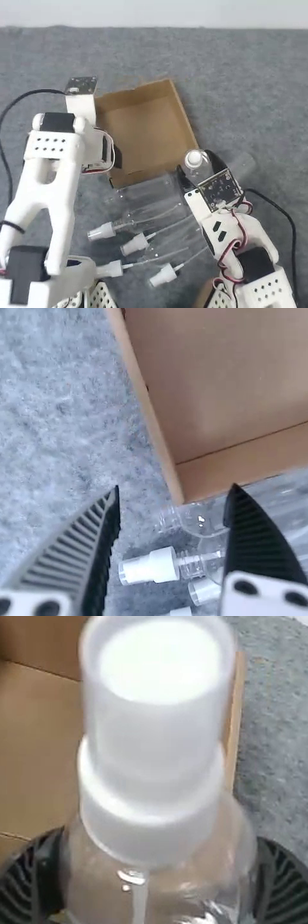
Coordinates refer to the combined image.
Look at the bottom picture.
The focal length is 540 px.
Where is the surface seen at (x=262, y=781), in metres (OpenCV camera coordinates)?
(0.063, 0.007, 0.314)

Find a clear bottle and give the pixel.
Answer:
(154, 833)

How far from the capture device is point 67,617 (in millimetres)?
314

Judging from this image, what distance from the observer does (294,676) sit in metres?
0.395

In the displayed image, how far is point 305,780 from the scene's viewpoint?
32.1 cm

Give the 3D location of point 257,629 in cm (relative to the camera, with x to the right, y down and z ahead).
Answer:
(8.4, -11.4, 43.1)

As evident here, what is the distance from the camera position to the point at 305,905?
0.101m

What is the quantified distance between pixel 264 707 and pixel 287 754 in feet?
0.142

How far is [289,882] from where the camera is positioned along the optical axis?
0.354ft

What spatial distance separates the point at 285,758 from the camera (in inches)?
12.99

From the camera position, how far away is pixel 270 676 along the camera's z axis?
0.387m

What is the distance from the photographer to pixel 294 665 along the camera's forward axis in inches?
15.96
